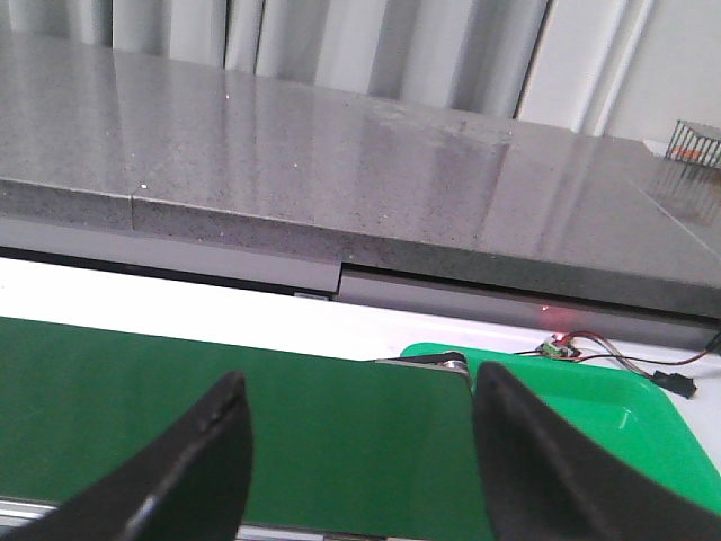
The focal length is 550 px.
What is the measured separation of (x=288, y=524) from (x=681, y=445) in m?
0.36

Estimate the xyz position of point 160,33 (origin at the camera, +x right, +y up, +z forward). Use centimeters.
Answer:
(-37.2, 42.4, 105.9)

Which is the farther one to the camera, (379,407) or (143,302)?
(143,302)

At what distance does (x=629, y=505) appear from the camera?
0.07 m

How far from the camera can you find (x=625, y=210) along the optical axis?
0.78 metres

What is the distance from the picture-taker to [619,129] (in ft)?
3.74

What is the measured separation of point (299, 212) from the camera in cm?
59.4

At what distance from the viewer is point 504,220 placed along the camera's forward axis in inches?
26.33

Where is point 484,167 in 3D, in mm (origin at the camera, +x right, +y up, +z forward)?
(191, 135, 831)

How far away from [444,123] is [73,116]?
0.60 meters

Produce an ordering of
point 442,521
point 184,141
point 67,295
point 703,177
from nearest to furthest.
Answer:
1. point 442,521
2. point 67,295
3. point 184,141
4. point 703,177

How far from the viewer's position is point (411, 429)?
390mm

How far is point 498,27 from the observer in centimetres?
106.1

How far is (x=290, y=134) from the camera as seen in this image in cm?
80.6

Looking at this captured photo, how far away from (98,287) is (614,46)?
989mm

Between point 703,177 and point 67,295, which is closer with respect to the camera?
point 67,295

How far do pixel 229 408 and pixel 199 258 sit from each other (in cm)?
53.0

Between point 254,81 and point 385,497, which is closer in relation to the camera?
point 385,497

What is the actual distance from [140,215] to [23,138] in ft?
0.63

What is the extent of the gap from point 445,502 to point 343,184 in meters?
0.42

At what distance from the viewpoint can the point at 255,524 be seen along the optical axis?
31.2 centimetres

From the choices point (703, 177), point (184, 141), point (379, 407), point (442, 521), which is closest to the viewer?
point (442, 521)

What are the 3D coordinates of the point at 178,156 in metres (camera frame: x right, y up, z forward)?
(-0.213, 0.121, 0.665)
